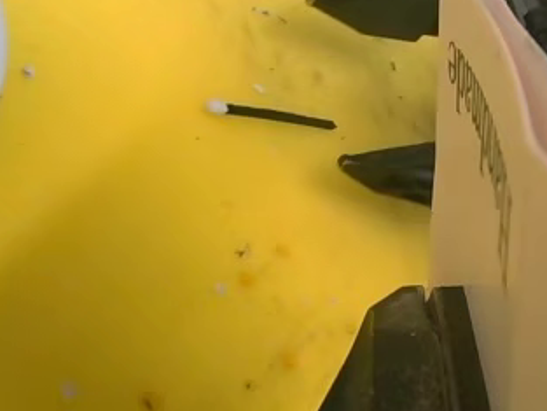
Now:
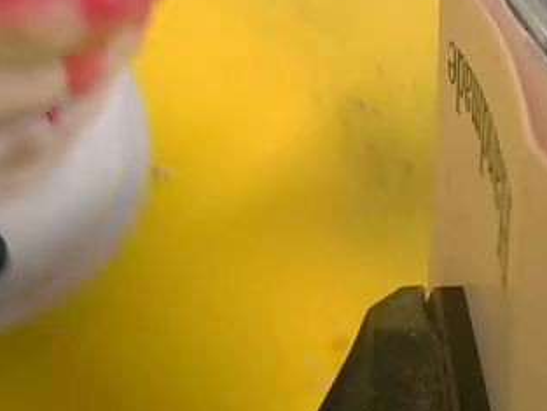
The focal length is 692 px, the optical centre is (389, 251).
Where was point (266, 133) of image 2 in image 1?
[154, 37]
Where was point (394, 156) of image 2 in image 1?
[302, 66]
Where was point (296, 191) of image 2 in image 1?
[189, 96]
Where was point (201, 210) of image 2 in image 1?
[77, 111]
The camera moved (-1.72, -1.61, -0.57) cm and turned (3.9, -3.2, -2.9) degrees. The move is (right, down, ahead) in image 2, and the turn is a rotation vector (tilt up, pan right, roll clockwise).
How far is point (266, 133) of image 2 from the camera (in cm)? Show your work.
Same point in image 1: (154, 37)
Lens distortion: small
Corrected for the turn = (154, 37) rotated by (-3.9, 3.2, 2.9) degrees = (210, 81)
Shift in x = 210 − 266 = -56 px
Pixels from centre = 210 − 389 = -179 px
Depth = (focal length × move right − pixels from centre × move ahead) ÷ shift = (692 × (-1.72) − (-179) × (-0.57)) ÷ (-56) = (-1190.24 − 102.03) ÷ (-56) = -1292.27 ÷ (-56) = 23.1 cm
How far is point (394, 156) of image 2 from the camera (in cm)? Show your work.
Same point in image 1: (302, 66)
Lens distortion: small
Corrected for the turn = (302, 66) rotated by (-3.9, 3.2, 2.9) degrees = (350, 113)
Shift in x = 350 − 394 = -44 px
Pixels from centre = 350 − 389 = -39 px
Depth = (focal length × move right − pixels from centre × move ahead) ÷ shift = (692 × (-1.72) − (-39) × (-0.57)) ÷ (-44) = (-1190.24 − 22.23) ÷ (-44) = -1212.47 ÷ (-44) = 27.6 cm
